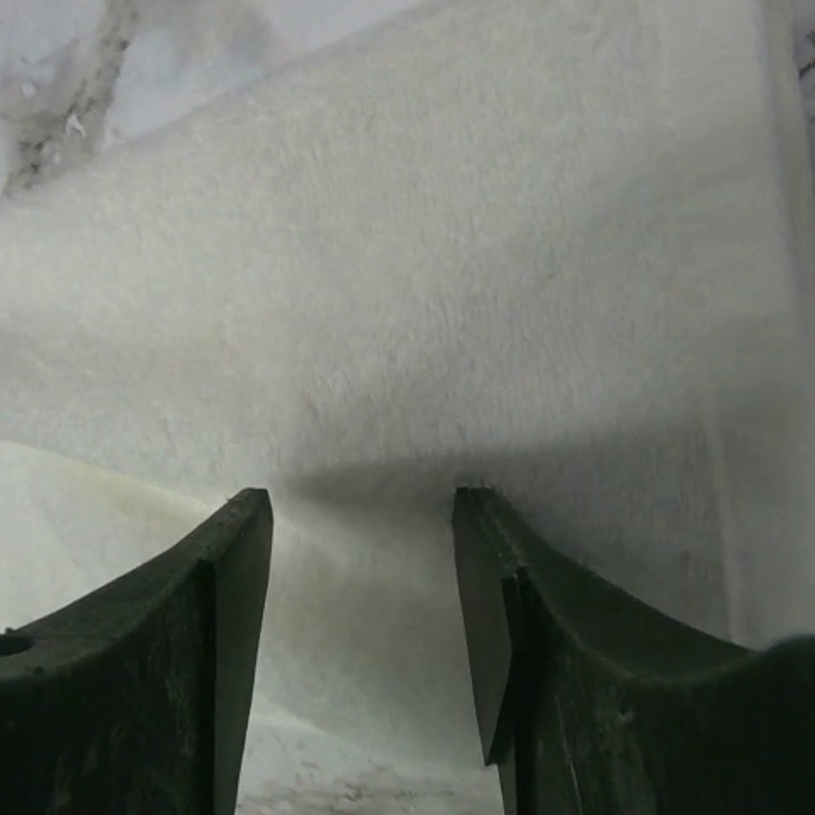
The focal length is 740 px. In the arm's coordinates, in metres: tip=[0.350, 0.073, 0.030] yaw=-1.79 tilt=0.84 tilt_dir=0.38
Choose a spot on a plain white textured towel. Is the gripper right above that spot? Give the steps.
Plain white textured towel: pixel (438, 275)
Going straight down, the gripper lands at: (389, 491)
Offset right in the image ~ 0.013 m
Offset up in the image ~ 0.045 m
Image right, in the arm's axes = (cos(yaw), sin(yaw)) = (cos(-1.79), sin(-1.79)) = (-0.217, -0.976)
Image up, in the arm's axes = (-sin(yaw), cos(yaw)) = (0.976, -0.217)
Move = offset right * image right + offset up * image up = 0.013 * (-0.217, -0.976) + 0.045 * (0.976, -0.217) = (0.041, -0.022) m
New position = tip + move = (0.350, 0.073) + (0.041, -0.022) = (0.391, 0.051) m
Distance to move = sqrt(0.041**2 + (-0.022)**2) = 0.047 m
Lined up (within 0.02 m)? 0.047 >= 0.02, so no
